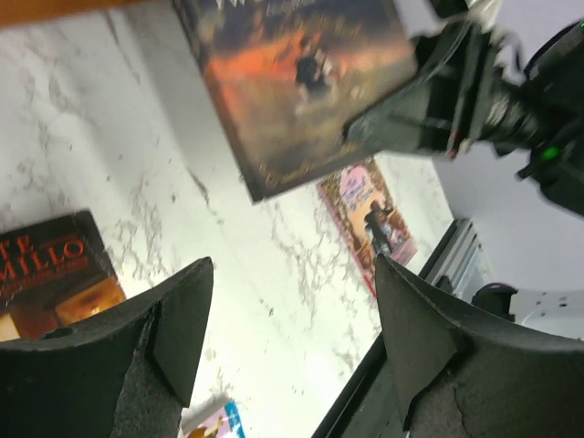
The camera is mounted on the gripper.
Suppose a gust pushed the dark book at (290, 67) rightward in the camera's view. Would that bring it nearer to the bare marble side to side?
No
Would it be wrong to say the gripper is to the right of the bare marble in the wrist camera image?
No
